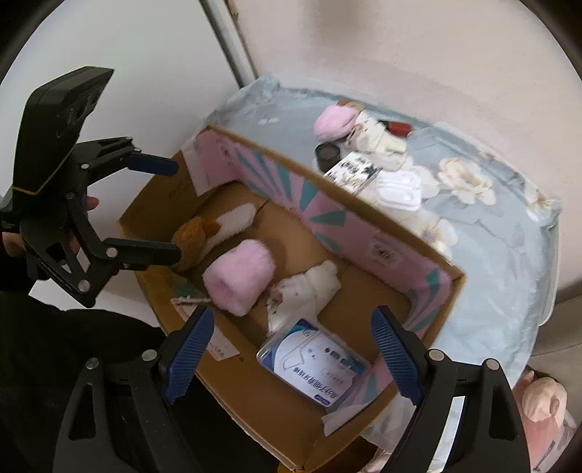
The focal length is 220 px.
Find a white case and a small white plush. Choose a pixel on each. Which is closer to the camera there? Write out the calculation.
White case: at (398, 191), depth ≈ 26.0 cm
Small white plush: at (309, 287), depth ≈ 21.2 cm
Compare the depths: 21.2 < 26.0
Closer: small white plush
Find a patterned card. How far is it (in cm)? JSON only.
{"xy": [355, 171], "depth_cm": 27.7}
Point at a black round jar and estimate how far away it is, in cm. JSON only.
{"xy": [327, 155], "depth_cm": 28.0}
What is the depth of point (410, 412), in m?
0.146
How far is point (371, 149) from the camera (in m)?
0.292
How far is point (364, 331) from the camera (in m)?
0.207
